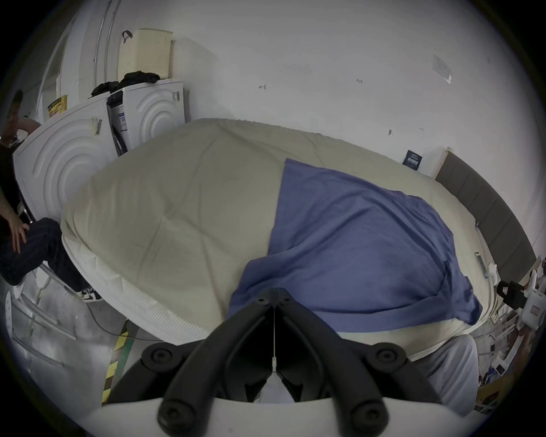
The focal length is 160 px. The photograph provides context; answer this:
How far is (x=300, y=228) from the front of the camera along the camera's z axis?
0.311 metres

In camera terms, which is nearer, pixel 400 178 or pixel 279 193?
pixel 279 193

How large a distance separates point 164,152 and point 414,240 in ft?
2.879

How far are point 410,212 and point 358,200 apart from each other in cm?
20.8

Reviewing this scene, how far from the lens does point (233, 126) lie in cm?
80.1

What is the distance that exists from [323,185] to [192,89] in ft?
4.402

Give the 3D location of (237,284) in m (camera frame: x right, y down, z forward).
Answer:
(-0.052, 0.094, 0.219)

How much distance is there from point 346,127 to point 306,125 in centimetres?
29.5

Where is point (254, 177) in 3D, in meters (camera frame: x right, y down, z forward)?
(-0.050, -0.112, 0.421)

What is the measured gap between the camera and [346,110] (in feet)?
2.910

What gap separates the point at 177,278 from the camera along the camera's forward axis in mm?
206

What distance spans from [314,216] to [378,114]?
43.96 inches

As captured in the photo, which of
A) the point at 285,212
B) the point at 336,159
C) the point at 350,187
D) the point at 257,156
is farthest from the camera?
the point at 336,159

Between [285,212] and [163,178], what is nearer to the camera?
[285,212]

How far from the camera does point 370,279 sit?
243 mm

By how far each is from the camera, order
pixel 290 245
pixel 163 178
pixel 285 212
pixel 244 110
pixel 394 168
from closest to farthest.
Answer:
pixel 290 245 < pixel 285 212 < pixel 163 178 < pixel 394 168 < pixel 244 110

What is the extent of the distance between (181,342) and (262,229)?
0.242 m

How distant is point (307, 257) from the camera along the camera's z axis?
0.264 meters

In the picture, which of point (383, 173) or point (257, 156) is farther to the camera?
point (383, 173)

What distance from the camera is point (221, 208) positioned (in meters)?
0.324

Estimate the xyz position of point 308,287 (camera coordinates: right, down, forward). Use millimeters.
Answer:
(53, 104, 228)

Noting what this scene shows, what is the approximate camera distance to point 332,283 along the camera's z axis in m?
0.236

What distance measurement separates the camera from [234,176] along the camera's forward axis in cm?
41.3
